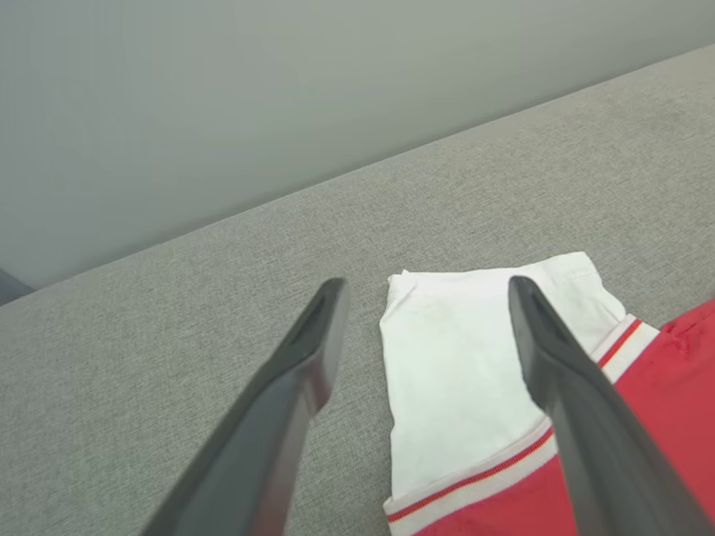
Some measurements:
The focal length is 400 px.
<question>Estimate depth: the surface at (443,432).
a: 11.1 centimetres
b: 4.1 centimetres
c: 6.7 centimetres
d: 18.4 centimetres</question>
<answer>d: 18.4 centimetres</answer>
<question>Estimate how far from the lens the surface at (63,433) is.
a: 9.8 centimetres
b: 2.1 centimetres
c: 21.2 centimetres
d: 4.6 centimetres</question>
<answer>c: 21.2 centimetres</answer>
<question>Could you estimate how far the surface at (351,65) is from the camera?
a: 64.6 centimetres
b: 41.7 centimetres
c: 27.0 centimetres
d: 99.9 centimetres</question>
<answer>b: 41.7 centimetres</answer>
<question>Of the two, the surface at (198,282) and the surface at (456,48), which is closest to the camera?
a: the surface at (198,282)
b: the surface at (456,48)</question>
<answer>a: the surface at (198,282)</answer>
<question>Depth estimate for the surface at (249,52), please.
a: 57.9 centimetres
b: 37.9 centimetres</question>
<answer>b: 37.9 centimetres</answer>
